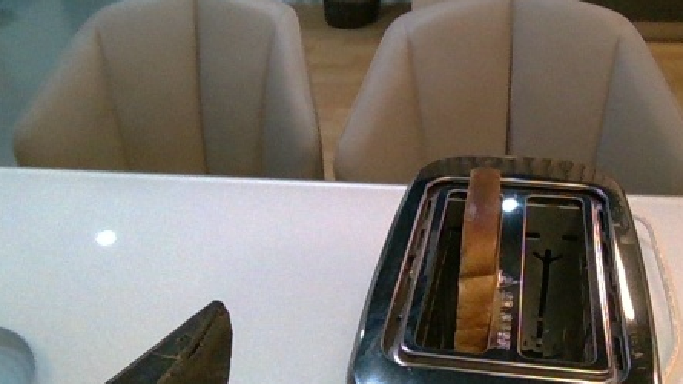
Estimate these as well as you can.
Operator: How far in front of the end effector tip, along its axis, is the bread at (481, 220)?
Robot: I'd say 20.2 cm.
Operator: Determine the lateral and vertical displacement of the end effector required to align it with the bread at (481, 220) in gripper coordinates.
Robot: Move the gripper 1.8 cm right and 11.0 cm down.
